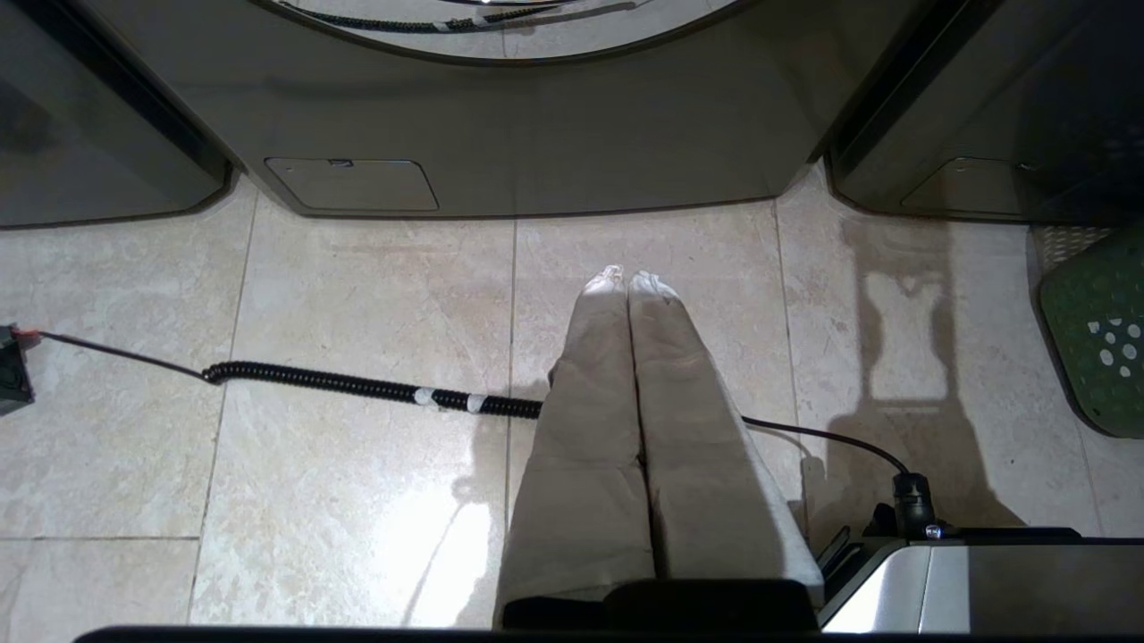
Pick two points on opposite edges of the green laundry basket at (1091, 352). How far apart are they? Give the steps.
Real size ~ 19.8 cm
Endpoints: (1091, 246), (1091, 424)
Size in pixels = 424 - 246 = 178 px
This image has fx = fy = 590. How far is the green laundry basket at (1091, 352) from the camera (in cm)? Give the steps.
Distance = focal length * real size / size in pixels = 590 * 19.8 / 178 = 65.6 cm
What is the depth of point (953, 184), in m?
0.645
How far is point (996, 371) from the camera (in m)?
0.682
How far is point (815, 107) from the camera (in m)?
0.548
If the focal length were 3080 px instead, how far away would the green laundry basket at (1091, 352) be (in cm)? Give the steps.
Distance = focal length * real size / size in pixels = 3080 * 19.8 / 178 = 342.6 cm
